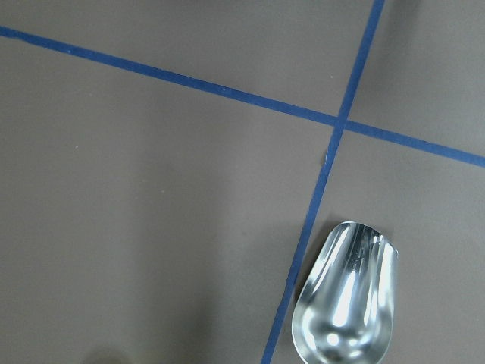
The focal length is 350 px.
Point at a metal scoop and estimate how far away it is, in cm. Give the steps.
Pixel: (344, 310)
Edges: (301, 290), (393, 297)
Size in pixels = √((393 − 301)² + (297 − 290)²) = 92 px
Actual size ≈ 9.4 cm
Distance = focal length × actual size / size in pixels = 350 × 9.4 / 92 = 35.8 cm
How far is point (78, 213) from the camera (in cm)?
38.0
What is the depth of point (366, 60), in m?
0.348
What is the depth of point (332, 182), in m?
0.363
